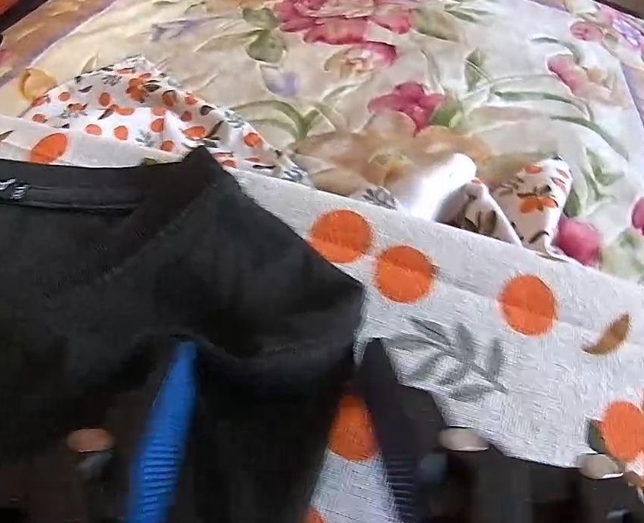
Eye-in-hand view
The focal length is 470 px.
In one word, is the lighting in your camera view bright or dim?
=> Bright
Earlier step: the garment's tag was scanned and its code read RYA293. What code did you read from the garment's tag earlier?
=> RYA293
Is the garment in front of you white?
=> No, it's black.
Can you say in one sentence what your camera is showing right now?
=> A black garment lies on a pale cloth with orange circles and grey leaves, with a floral-patterned fabric surface behind it and dark gripper parts, one with a blue strip, at the bottom.
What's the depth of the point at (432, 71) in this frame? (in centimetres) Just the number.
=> 66.9
